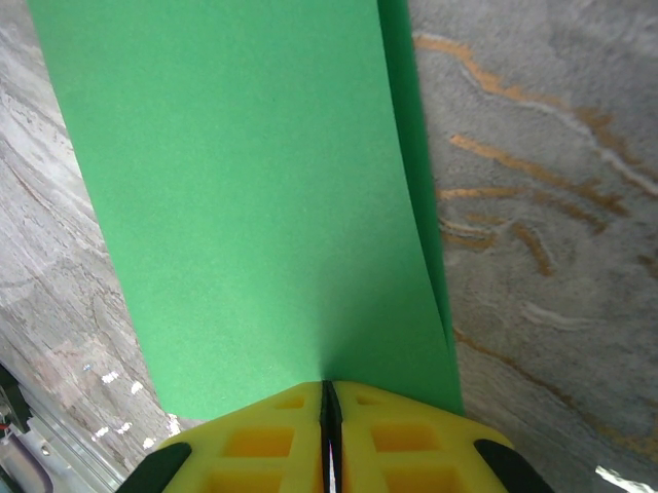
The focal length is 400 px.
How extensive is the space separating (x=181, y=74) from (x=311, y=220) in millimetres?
39

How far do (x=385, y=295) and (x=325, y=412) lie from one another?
2.4 cm

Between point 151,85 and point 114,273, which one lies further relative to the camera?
point 114,273

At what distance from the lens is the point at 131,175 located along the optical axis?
10.3cm

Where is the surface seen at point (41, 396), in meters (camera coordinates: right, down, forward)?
(-0.214, 0.111, 0.294)

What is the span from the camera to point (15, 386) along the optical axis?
13.09 inches

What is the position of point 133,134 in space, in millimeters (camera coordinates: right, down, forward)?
(-47, -27, 96)

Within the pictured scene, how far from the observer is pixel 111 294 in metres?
0.144

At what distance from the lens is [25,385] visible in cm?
31.2

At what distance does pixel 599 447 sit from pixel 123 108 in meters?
0.115

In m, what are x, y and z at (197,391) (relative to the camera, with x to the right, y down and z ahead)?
(-0.044, 0.048, 0.131)

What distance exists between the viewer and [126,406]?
0.186m

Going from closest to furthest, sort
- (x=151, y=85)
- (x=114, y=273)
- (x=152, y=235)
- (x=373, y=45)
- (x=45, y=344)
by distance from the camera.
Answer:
(x=373, y=45), (x=151, y=85), (x=152, y=235), (x=114, y=273), (x=45, y=344)

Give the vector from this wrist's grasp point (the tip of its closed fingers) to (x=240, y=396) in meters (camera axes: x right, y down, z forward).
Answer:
(-0.027, 0.009, 0.024)

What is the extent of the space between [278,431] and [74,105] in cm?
9.8

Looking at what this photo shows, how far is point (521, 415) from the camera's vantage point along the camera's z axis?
6.7cm

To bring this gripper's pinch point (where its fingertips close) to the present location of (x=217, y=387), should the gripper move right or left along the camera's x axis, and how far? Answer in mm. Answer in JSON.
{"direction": "left", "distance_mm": 36}

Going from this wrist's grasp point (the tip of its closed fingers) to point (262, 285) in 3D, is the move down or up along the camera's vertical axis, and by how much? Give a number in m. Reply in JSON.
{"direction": "up", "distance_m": 0.027}

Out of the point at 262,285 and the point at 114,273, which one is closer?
the point at 262,285

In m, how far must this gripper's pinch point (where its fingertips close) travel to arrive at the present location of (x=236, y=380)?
0.035

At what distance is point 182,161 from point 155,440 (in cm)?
15.0

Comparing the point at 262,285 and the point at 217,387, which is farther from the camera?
the point at 217,387

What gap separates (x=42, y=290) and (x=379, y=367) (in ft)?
0.593

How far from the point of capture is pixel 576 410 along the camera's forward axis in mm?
61

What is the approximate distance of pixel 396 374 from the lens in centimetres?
7.9

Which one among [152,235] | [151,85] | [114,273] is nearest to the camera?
[151,85]

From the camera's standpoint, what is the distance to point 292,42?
0.207ft
